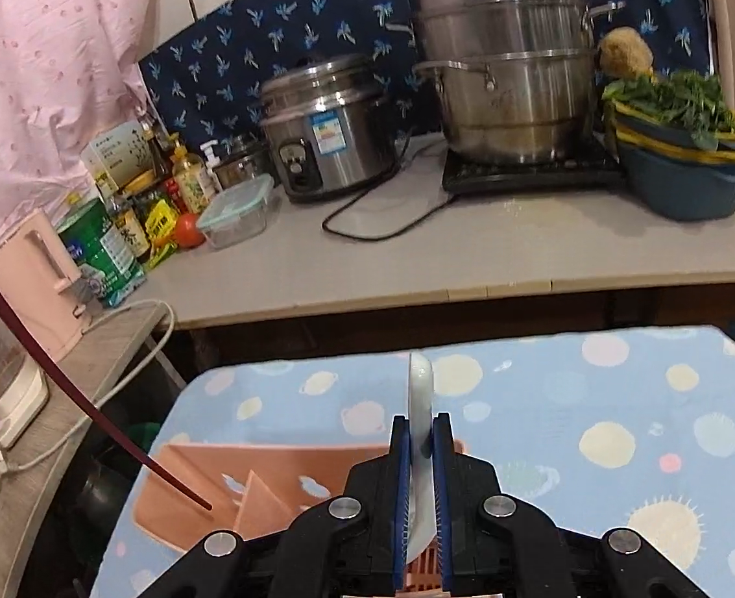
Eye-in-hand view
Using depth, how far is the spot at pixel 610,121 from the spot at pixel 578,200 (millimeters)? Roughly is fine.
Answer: approx. 138 mm
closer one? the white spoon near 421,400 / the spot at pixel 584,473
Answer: the white spoon near 421,400
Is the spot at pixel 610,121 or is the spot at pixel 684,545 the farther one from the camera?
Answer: the spot at pixel 610,121
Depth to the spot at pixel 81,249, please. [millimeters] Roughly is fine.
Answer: approx. 644 mm
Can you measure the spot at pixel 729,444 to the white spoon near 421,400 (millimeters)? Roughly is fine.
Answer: approx. 309 mm
